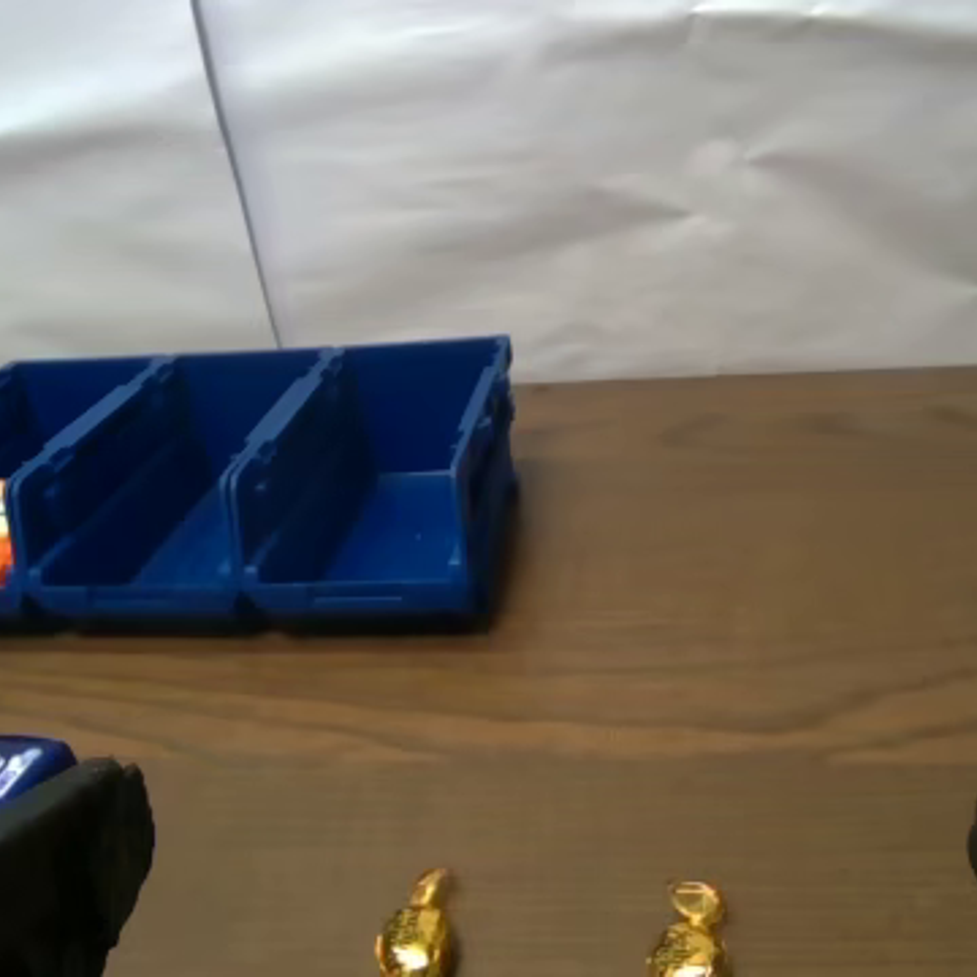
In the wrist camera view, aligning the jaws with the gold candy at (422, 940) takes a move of 4.4 centimetres to the left and 15.7 centimetres down.
